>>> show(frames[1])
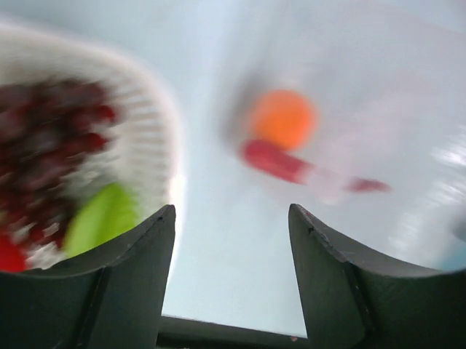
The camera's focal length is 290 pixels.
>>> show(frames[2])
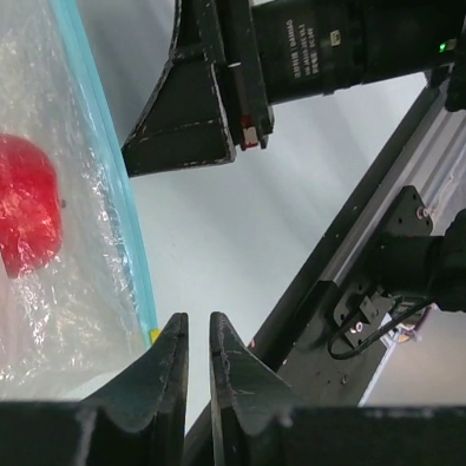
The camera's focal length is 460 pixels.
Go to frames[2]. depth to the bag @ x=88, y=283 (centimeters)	32.3
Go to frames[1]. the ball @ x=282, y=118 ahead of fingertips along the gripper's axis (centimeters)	24.5
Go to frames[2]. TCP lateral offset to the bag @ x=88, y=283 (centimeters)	7.9 left
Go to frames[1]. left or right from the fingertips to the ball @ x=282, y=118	right
